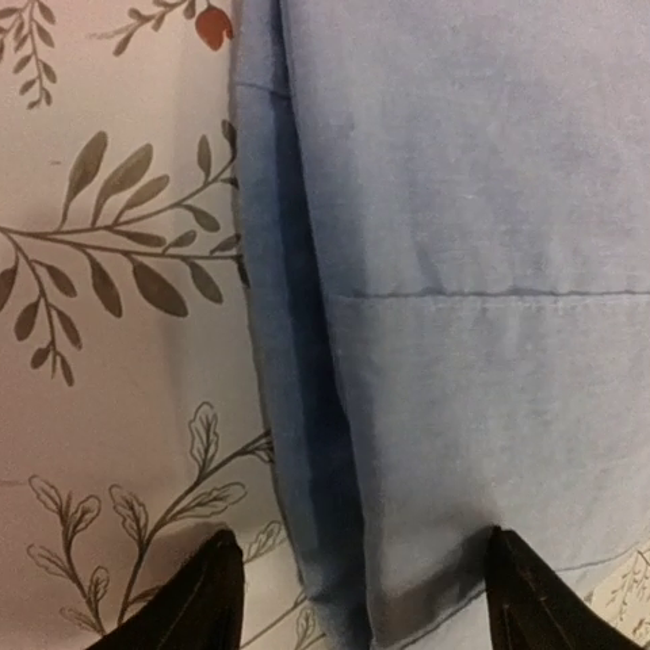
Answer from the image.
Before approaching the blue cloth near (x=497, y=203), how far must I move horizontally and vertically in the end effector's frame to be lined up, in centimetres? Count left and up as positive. [-3.2, 6.6]
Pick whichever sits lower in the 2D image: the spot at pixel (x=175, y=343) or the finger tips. the finger tips
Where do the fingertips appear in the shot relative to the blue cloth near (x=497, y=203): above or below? below
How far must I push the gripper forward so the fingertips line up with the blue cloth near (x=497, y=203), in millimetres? 46
